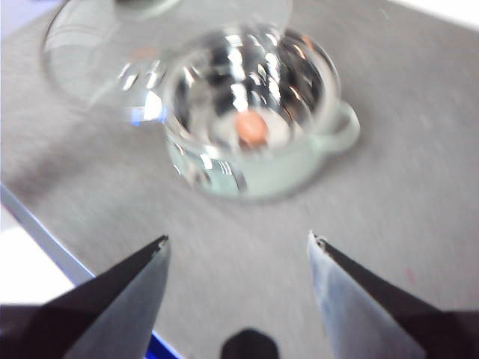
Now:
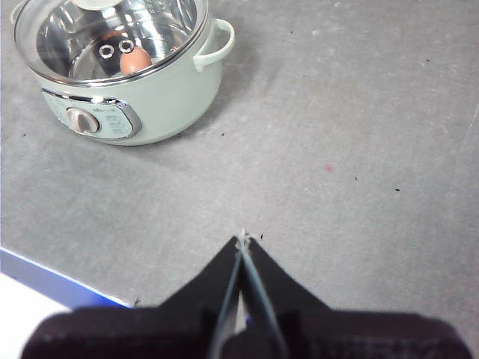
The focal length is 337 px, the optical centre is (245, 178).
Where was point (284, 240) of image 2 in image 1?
hidden
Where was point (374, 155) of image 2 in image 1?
[467, 278]
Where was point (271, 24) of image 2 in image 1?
[381, 101]
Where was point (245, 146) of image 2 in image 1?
[328, 228]
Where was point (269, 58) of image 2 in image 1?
[371, 138]
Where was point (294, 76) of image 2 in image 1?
[395, 164]
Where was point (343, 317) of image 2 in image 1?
on the gripper
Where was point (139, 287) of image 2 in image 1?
[198, 349]
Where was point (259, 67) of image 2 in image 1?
[359, 146]
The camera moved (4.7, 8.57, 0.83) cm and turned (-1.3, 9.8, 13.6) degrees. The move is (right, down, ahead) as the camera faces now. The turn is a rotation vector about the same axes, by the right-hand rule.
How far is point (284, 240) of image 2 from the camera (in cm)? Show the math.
Match in image 1: hidden, so can't triangulate
Depth by eye ≈ 41.0 cm
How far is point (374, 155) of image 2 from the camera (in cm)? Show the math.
Match in image 1: (467, 278)
Lens distortion: small
Without the rotation = (467, 278) rotated by (1.3, -9.8, -13.6) degrees = (406, 218)
Shift in y = 218 - 155 = 63 px
Pixels from centre = 218 - 178 = 40 px
Depth = (focal length · move down - pixels from centre · move ahead) / shift = (337 · 8.57 - 40 · 0.83) / 63 = (2888.09 - 33.2) / 63 = 2854.89 / 63 = 45.3 cm
